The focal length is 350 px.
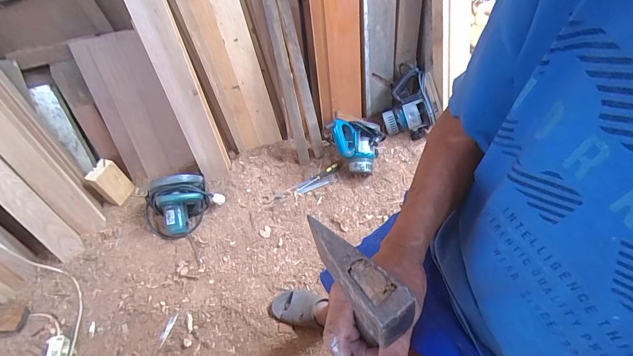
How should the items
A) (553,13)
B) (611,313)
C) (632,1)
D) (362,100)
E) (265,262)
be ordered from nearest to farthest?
(632,1), (553,13), (611,313), (265,262), (362,100)

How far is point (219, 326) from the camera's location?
1.149m

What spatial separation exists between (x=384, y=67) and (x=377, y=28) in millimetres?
179

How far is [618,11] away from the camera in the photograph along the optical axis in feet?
0.613

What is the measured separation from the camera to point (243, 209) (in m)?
1.355

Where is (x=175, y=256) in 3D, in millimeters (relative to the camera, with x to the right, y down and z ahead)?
(-510, 284, 1255)

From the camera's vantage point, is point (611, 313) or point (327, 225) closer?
point (611, 313)

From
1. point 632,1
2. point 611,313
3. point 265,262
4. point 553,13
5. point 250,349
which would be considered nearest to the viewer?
point 632,1

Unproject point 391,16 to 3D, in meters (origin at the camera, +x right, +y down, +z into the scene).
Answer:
(0.287, -0.620, 1.328)

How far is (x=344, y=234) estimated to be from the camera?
129.8 centimetres

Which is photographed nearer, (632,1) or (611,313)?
(632,1)

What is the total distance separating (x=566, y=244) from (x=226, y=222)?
1.198 meters

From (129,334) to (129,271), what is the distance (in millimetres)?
214

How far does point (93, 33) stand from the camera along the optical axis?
1225 millimetres

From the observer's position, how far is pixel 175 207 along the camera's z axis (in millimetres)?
1257

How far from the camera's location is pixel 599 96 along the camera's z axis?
0.207 meters

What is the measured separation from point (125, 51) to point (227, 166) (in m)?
0.535

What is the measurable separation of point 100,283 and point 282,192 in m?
0.722

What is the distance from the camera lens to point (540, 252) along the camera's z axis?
28.5 centimetres

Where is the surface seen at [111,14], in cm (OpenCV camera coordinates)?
(-71.5, -57.2, 120.9)

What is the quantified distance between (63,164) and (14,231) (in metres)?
0.272

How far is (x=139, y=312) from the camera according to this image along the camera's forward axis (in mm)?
1179

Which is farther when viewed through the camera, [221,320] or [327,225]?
[327,225]
